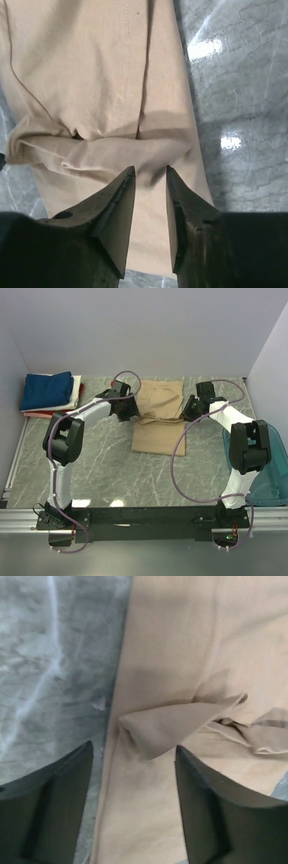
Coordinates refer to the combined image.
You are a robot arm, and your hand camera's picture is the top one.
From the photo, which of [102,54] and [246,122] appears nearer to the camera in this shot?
[246,122]

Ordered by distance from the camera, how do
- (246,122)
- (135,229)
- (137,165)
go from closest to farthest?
(246,122), (137,165), (135,229)

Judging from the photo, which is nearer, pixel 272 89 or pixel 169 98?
pixel 272 89

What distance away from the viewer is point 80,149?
21.6 cm

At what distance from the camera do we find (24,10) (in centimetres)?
21.7

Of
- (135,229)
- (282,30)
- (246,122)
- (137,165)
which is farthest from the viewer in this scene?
(135,229)

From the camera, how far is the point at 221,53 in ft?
0.514

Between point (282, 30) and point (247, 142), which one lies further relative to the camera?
point (247, 142)

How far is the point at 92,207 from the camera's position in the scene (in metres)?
0.085

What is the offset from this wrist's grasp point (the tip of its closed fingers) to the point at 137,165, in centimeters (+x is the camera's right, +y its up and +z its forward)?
(-0.9, 0.1, 3.9)

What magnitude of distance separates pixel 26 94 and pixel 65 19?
8.9cm

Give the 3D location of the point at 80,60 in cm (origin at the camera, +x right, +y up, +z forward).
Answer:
(-5.5, 7.3, 20.7)

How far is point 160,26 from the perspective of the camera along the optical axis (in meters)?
0.164

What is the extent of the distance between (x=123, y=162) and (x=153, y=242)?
11.5cm

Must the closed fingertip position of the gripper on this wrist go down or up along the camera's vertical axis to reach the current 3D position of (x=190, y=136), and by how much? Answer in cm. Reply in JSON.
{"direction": "up", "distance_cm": 2.3}

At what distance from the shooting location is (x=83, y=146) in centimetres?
21.7

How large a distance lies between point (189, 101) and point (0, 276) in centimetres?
16.0

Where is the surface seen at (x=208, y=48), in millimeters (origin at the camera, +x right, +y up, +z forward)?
(44, 66, 160)

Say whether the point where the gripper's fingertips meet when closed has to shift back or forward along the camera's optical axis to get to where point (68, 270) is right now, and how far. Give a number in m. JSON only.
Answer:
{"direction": "back", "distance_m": 0.094}

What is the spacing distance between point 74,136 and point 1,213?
0.212 m

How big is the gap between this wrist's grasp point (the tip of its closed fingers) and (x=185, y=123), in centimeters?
5.3

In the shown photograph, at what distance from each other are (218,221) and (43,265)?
3.3 centimetres

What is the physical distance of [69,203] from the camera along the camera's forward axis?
0.301 metres

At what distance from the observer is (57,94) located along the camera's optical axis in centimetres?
23.2

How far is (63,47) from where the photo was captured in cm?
21.0

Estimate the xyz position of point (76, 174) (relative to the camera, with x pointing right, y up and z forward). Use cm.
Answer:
(-6.2, -2.8, 22.2)

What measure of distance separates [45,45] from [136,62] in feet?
0.301
